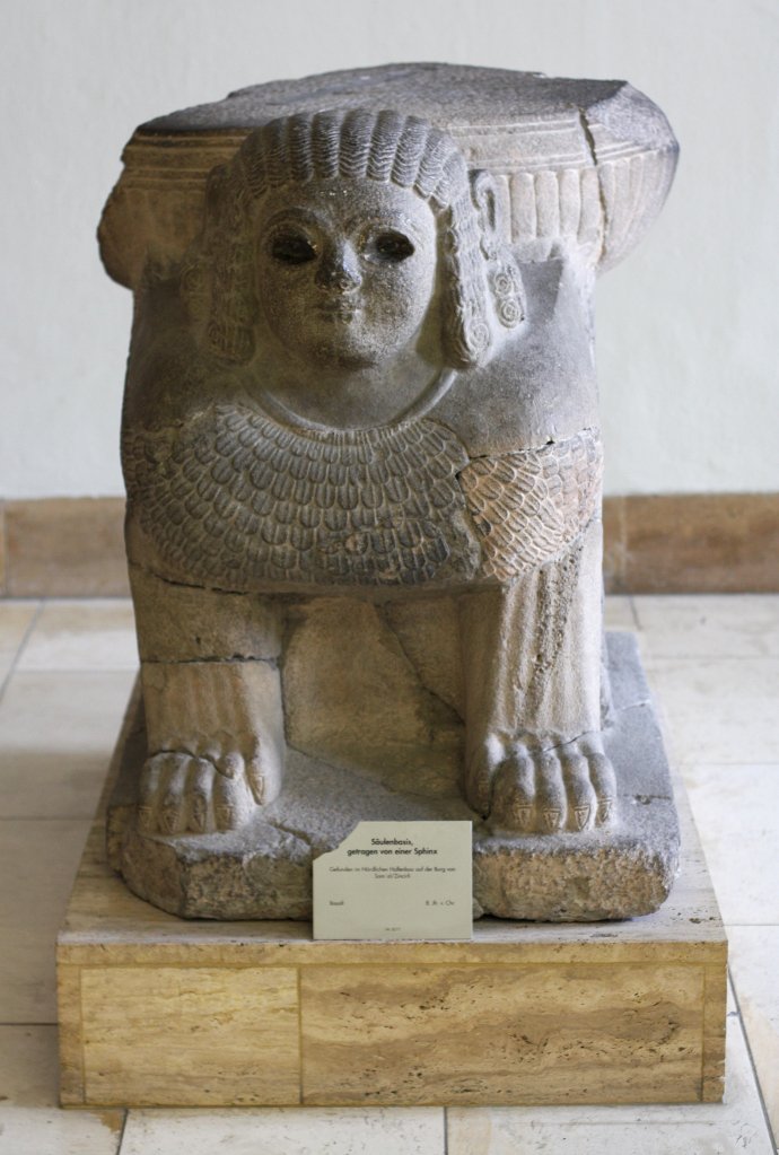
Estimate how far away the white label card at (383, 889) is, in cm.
259.2
